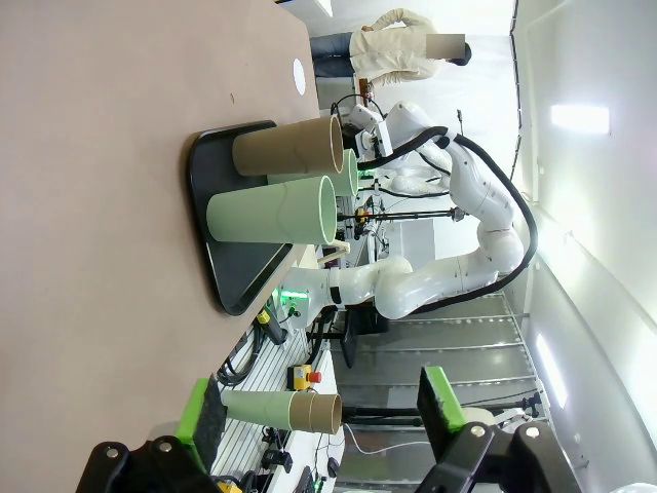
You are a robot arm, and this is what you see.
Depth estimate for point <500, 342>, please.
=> It's about 394.7 cm away.
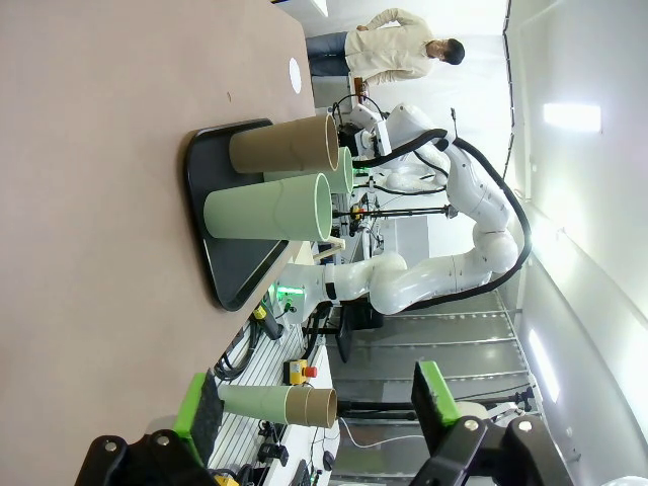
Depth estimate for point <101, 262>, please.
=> It's about 29.6 cm away.
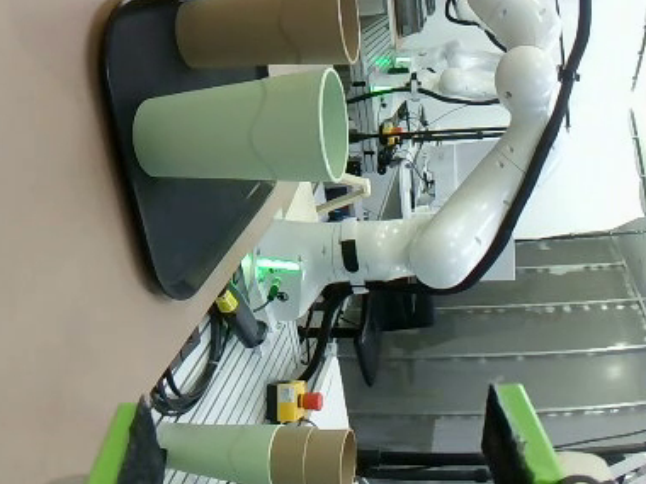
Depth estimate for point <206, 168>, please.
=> It's about 45.5 cm away.
